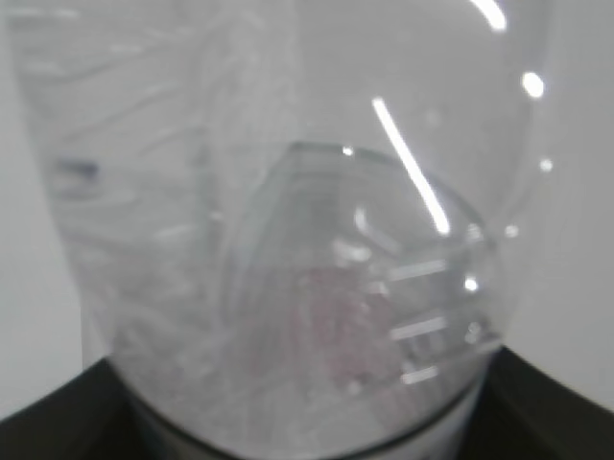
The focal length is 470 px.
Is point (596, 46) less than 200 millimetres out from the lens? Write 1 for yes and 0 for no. 0
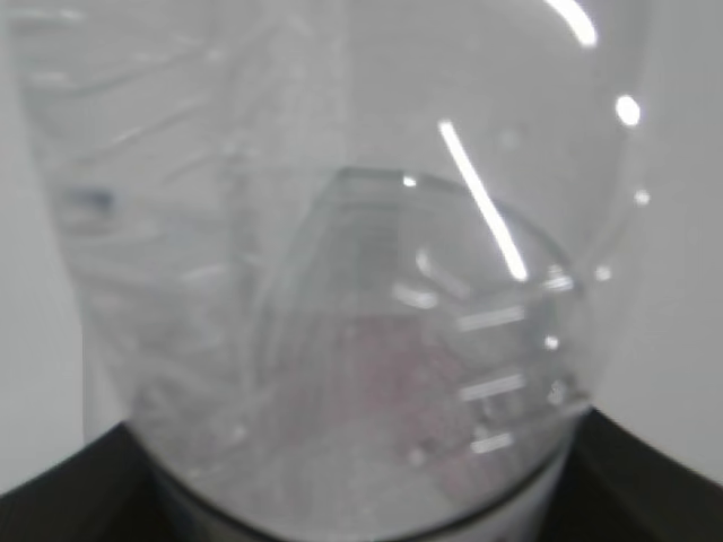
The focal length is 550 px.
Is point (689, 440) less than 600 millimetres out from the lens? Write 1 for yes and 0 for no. 1
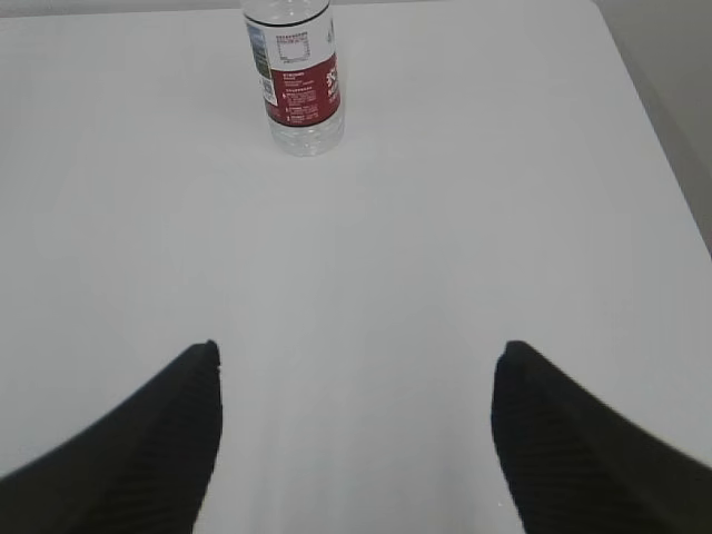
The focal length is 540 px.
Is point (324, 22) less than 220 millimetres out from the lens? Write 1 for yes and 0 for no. 0
